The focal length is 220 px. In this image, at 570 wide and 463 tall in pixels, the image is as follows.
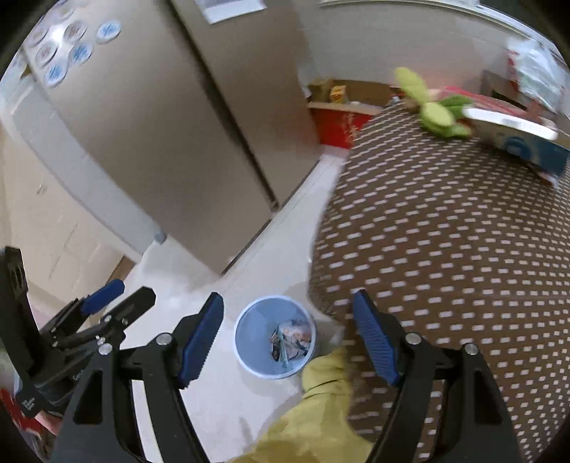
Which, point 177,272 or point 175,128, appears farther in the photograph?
point 177,272

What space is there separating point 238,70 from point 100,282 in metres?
1.793

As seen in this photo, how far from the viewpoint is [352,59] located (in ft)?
2.862

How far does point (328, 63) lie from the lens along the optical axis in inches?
38.63

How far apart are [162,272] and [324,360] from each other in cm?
117.4

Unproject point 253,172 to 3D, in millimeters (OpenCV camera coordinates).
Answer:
(-139, -276, 891)

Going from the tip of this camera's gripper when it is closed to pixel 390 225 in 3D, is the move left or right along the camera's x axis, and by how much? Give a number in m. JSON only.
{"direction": "right", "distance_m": 0.072}

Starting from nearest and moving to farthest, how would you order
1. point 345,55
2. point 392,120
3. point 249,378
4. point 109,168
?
point 392,120
point 109,168
point 249,378
point 345,55

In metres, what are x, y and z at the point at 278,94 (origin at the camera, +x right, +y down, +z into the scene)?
(-0.034, -0.609, 0.788)

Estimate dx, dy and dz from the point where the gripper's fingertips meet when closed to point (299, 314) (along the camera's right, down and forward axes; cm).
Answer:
(4.1, 19.8, 52.2)

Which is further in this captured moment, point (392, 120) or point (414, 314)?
point (392, 120)

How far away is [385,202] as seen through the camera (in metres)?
0.152

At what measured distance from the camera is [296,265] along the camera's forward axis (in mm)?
922

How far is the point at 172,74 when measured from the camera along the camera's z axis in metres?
0.452

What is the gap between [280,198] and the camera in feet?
3.520

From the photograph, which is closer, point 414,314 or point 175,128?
point 414,314

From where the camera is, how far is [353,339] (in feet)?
0.361

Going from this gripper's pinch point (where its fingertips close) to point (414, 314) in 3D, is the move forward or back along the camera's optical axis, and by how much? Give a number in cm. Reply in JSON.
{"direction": "back", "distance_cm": 2.5}

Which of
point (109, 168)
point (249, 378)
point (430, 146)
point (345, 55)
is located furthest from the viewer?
point (345, 55)

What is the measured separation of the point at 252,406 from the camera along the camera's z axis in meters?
0.636

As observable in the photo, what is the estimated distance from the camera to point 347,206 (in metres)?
0.166

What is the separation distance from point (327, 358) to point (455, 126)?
13.22 inches

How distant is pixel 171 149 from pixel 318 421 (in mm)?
754

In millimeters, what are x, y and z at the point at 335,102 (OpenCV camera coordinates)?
(269, -737, 1003)

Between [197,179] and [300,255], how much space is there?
52.2cm

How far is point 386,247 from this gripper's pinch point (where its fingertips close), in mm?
72

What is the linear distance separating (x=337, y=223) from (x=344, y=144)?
1.233 m
